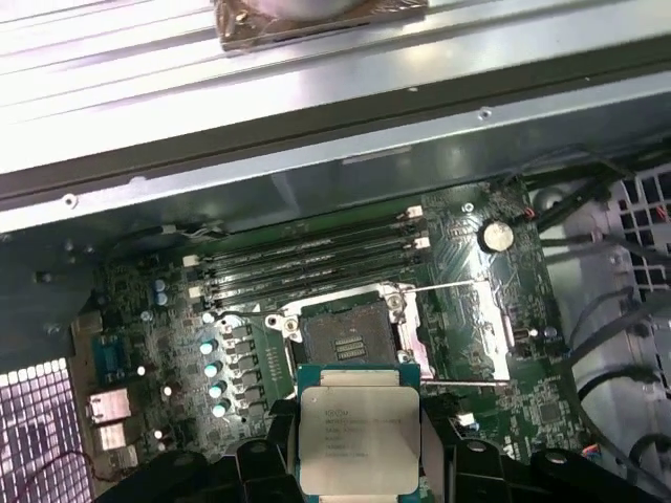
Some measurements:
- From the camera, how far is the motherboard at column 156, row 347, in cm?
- The depth is 27.9 centimetres.
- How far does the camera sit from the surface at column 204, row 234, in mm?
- About 272 millimetres from the camera.
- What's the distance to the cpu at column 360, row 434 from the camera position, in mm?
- Roughly 142 millimetres.
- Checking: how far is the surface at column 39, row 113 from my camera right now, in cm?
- About 30.6 centimetres.
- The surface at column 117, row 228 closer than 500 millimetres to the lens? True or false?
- true
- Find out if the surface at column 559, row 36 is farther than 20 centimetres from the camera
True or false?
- true
